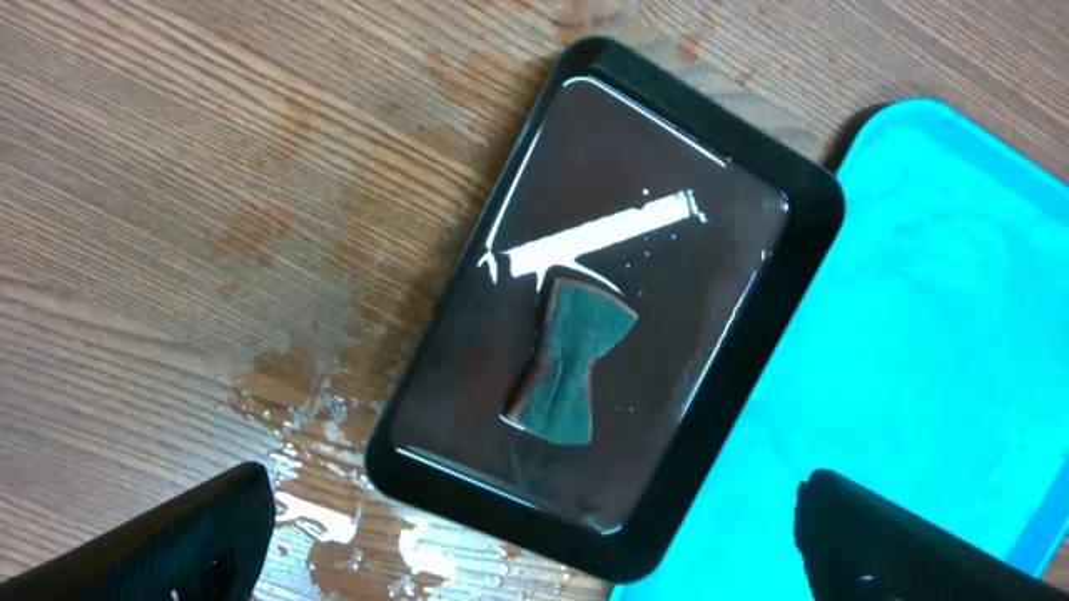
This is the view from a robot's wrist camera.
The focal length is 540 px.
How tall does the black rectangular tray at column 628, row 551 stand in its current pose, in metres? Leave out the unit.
0.035
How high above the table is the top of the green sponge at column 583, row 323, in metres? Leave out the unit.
0.029
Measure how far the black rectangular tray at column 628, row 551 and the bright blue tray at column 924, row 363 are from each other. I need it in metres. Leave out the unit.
0.244
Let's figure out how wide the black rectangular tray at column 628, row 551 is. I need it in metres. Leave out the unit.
0.189
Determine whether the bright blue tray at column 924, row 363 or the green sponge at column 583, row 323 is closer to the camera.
green sponge
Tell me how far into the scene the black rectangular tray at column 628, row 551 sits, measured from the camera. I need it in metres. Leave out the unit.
0.342
